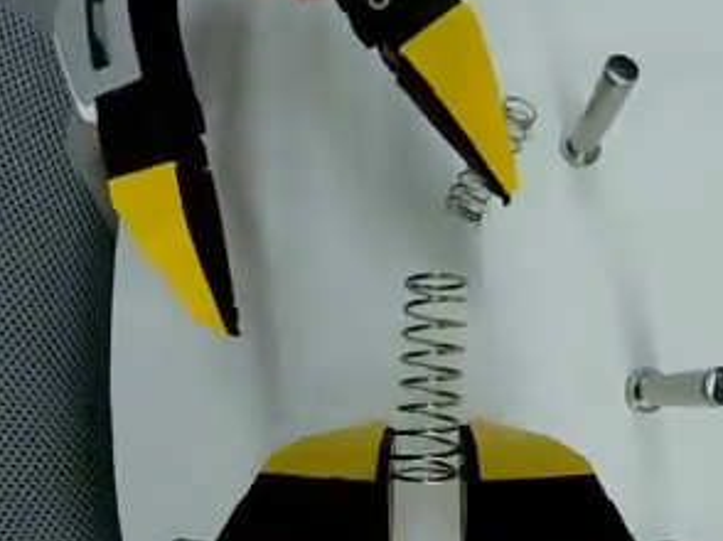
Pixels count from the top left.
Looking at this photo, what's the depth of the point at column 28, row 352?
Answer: I'd say 193 millimeters.
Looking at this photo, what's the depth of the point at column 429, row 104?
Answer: I'd say 122 millimeters.
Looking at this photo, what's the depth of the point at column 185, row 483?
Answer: I'd say 184 millimeters.
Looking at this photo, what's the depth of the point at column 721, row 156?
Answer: I'd say 187 millimeters.
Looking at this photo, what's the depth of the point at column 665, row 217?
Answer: I'd say 184 millimeters.
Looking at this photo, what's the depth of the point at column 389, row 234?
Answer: I'd say 198 millimeters.
